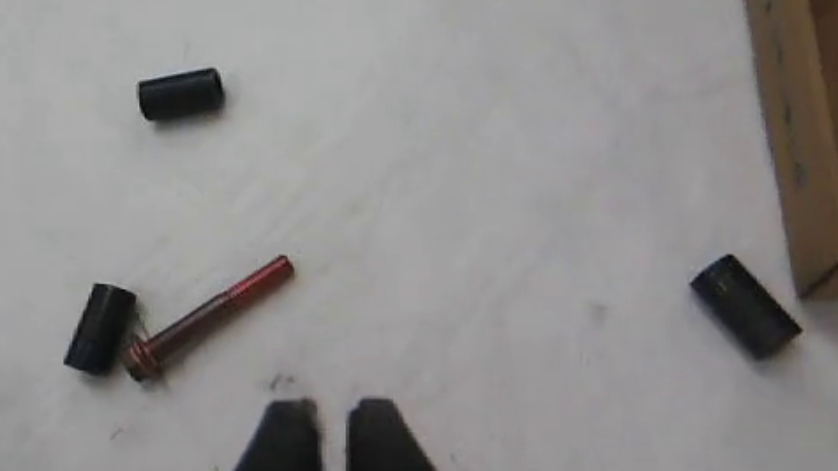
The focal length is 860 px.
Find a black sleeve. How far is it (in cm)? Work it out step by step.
Position in the image: (745, 306)
Endpoints: (723, 327), (765, 289)
Size in the image = √((765 − 723)² + (327 − 289)²) = 57 px
Real size ≈ 1.7 cm
Depth = focal length × real size / size in the image = 860 × 1.7 / 57 = 25.6 cm
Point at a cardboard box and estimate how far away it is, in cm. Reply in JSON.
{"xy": [794, 96], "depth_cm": 27.8}
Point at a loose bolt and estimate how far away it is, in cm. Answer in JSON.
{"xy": [209, 314], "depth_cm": 31.6}
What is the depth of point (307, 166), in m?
0.334
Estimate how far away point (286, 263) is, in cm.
31.6
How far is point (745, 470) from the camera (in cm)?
26.9
